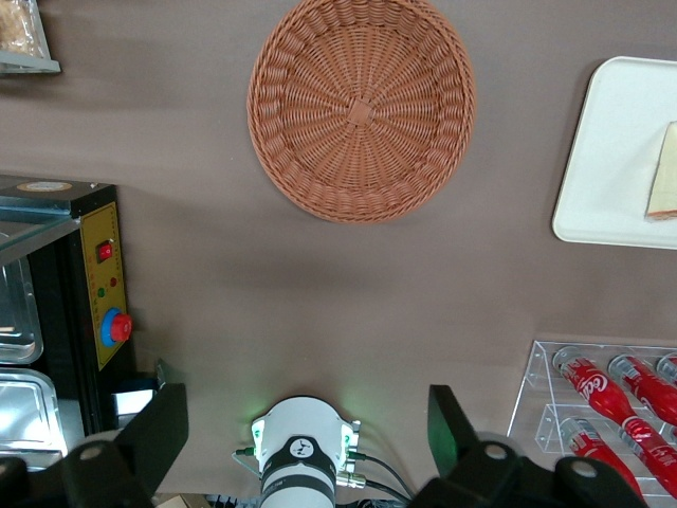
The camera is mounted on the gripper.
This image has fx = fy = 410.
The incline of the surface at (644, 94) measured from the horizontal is 0 degrees.
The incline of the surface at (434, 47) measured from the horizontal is 60 degrees.
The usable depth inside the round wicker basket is 4.6 centimetres.
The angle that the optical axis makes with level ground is 70 degrees.
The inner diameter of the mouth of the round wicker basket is 27.6 centimetres.
